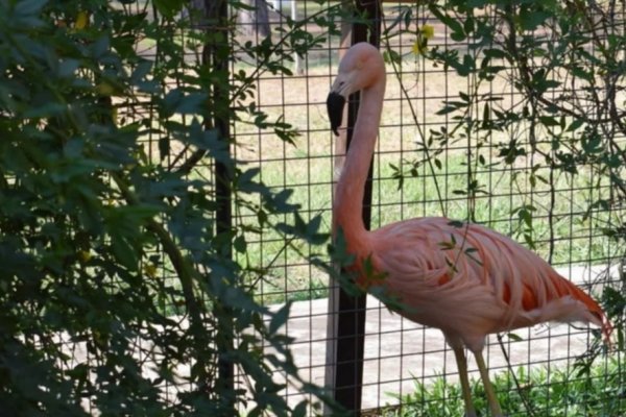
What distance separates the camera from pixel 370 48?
6105mm

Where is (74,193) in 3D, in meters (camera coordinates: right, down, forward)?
(-0.20, -0.01, 2.05)

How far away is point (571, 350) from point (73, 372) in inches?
232

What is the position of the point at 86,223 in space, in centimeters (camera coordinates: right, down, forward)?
(-20, 1, 210)

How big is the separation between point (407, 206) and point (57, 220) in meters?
8.49

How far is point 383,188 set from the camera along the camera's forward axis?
495 inches

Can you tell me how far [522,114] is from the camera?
16.9 feet

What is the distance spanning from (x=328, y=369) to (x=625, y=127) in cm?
131

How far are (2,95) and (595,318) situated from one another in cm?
458

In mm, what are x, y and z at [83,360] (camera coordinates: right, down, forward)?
(-705, 468, 7492)

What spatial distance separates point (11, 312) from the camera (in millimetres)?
2912

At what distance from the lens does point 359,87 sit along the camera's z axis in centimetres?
608

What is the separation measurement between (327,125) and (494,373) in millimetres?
7300

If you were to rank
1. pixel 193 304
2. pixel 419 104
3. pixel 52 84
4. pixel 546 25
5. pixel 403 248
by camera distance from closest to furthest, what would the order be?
pixel 52 84, pixel 193 304, pixel 546 25, pixel 403 248, pixel 419 104

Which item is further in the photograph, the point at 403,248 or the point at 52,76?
the point at 403,248

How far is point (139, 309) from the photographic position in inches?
133

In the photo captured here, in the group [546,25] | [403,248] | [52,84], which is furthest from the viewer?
[403,248]

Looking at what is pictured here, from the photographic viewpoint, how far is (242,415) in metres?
7.55

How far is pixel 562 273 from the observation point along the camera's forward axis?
1016 cm

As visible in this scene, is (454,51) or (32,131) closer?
(32,131)

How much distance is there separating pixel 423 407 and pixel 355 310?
0.80 m

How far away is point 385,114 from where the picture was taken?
16.3m

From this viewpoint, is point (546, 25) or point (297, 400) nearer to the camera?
point (546, 25)
